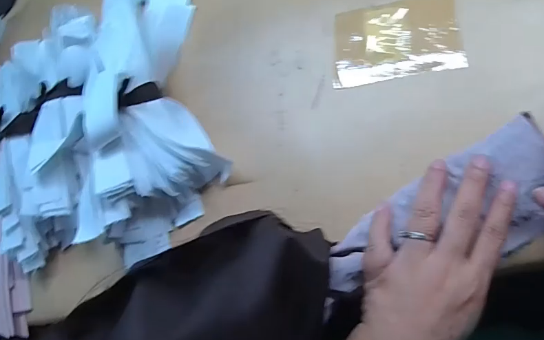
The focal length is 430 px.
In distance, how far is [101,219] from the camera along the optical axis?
13.66 inches

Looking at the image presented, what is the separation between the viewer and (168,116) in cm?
37.4

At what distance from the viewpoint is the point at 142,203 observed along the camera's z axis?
1.259 ft

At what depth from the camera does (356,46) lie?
336 mm

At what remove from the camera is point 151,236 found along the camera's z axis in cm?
38.4

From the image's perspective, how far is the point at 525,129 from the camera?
0.244m

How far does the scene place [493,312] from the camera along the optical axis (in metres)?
0.315

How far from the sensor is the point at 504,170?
0.249m
